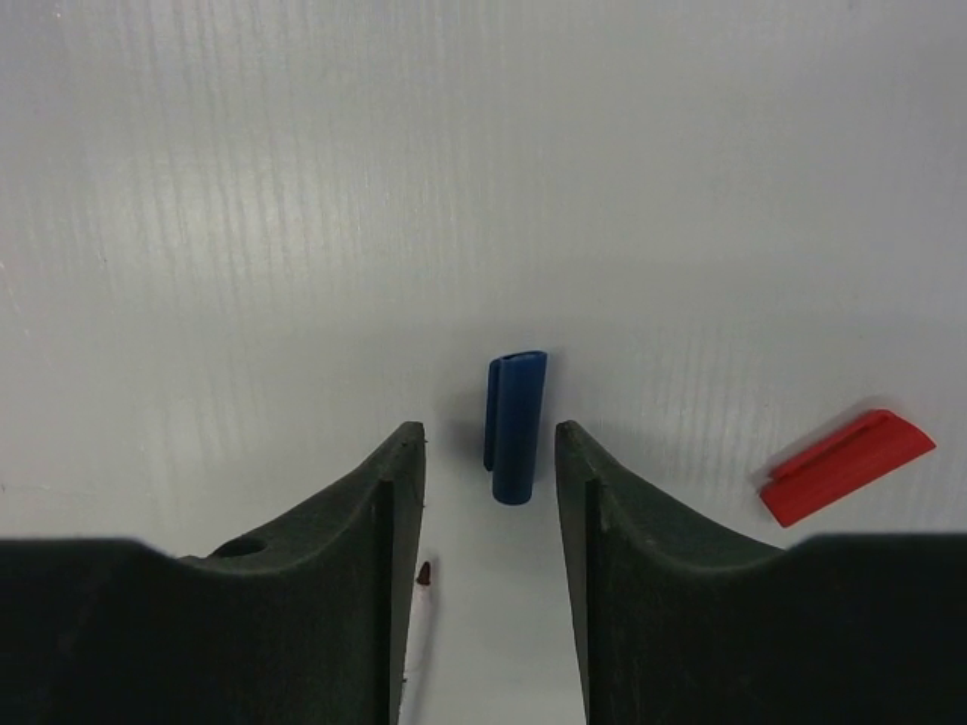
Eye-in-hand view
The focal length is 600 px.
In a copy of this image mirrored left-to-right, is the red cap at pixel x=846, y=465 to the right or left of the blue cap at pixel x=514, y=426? left
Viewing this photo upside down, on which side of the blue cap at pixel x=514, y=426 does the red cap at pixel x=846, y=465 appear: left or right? left
